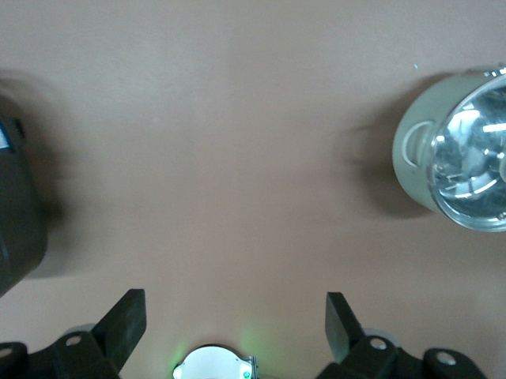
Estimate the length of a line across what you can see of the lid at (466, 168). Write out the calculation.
Physical size ≈ 19.7 cm
Edge pixels: (466, 97), (466, 227)
Size in the image = 227 − 97 = 130 px
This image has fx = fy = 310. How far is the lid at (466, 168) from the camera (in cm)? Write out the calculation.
Depth = focal length × physical size ÷ size in the image = 310 × 19.7 ÷ 130 = 47.0 cm
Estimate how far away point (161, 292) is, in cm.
67.0
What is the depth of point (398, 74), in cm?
53.9
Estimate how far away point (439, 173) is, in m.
0.511
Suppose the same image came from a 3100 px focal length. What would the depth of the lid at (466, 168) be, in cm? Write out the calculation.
Depth = focal length × physical size ÷ size in the image = 3100 × 19.7 ÷ 130 = 469.8 cm
